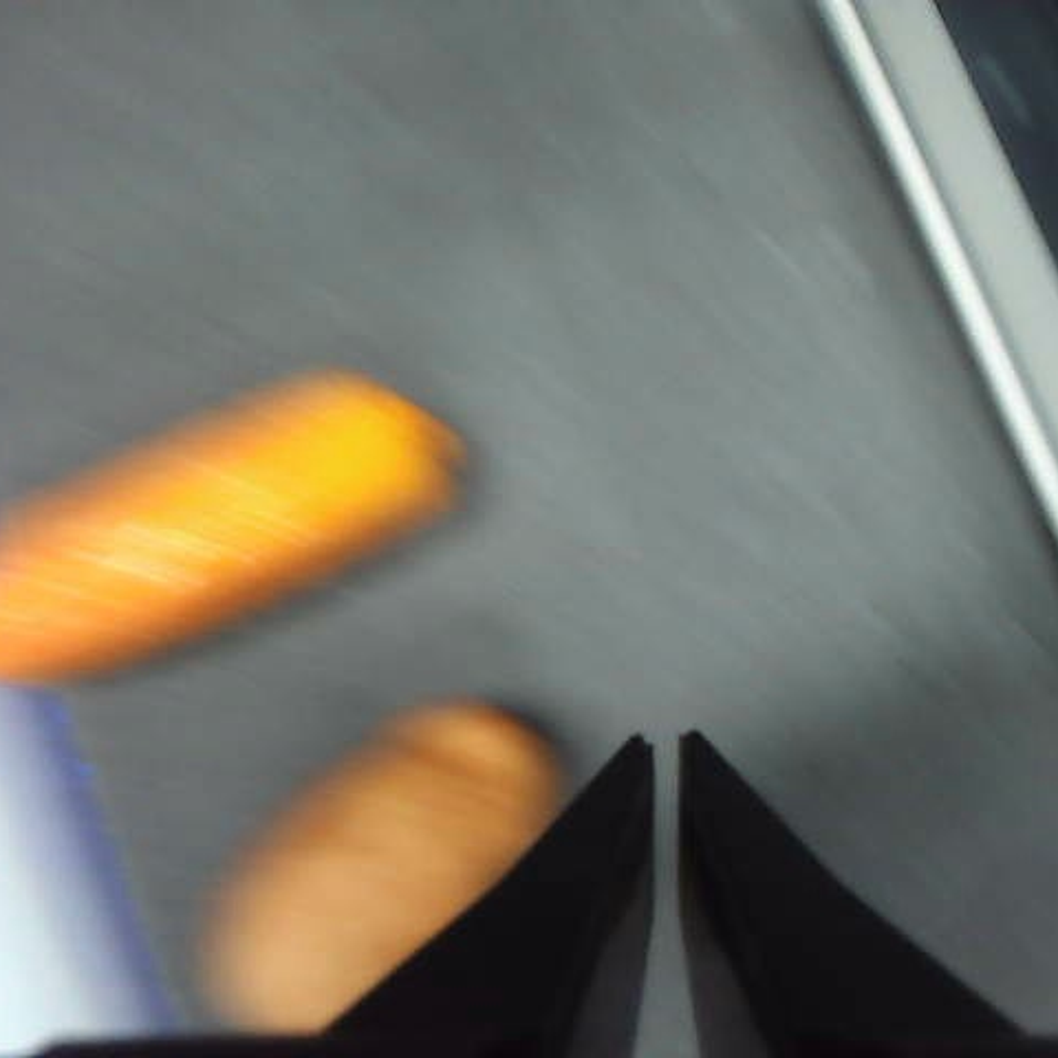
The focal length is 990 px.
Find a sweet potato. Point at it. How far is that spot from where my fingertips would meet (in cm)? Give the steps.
Where the fingertips would meet: pixel (669, 765), depth ≈ 12.3 cm
Sweet potato: pixel (378, 871), depth ≈ 24.5 cm
Ahead = object depth - fingertip depth = 24.5 - 12.3 = 12.2 cm
Right of the fingertips ≈ -7.0 cm
Down from the fingertips ≈ 5.5 cm
Distance = √(ahead² + right² + down²) = √(12.2² + (-7.0)² + 5.5²) = 15.1 cm
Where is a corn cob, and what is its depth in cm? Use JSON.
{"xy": [203, 543], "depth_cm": 26.2}
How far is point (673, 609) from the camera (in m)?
0.334
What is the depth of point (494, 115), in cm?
34.6
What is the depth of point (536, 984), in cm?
7.1
